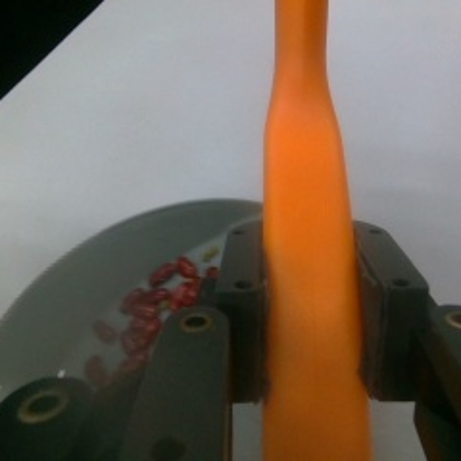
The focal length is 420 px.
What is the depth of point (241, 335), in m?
0.078
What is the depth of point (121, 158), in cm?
30.1
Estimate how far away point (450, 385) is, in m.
0.061
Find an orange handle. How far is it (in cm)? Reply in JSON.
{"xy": [315, 402], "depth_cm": 7.9}
